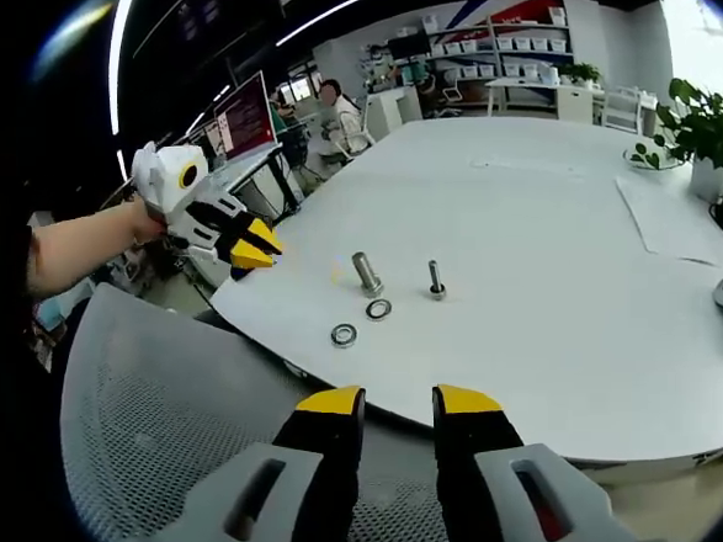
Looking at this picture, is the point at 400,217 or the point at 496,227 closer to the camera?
the point at 496,227

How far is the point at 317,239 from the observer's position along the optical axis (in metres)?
0.538

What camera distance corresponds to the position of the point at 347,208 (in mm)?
601

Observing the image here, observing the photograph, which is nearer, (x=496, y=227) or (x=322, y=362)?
(x=322, y=362)

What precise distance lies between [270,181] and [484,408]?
2.301 metres

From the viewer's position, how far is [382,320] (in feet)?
1.079

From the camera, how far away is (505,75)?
321.3 centimetres

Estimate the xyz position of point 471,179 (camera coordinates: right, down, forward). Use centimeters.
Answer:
(24.5, -21.1, 52.8)

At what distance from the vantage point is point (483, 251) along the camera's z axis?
354mm

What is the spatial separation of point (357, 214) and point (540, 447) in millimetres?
545

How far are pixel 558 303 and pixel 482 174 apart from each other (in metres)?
0.395

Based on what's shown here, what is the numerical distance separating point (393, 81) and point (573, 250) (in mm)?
4792

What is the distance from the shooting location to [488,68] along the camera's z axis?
3.302 meters

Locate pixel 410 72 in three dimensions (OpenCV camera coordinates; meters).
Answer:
(0.665, -3.040, 3.064)

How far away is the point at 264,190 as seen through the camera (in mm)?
2051

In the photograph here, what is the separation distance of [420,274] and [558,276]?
197 millimetres

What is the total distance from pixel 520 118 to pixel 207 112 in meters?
5.477

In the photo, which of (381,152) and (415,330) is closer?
(415,330)

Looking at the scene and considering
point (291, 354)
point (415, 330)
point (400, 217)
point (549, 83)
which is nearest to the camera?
point (415, 330)

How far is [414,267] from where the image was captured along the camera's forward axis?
380 mm

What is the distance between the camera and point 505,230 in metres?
0.371

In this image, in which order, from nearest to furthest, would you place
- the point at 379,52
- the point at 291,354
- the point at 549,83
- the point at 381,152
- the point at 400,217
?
the point at 291,354 < the point at 400,217 < the point at 381,152 < the point at 549,83 < the point at 379,52

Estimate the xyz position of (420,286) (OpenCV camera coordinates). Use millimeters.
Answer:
(81, 21, 349)
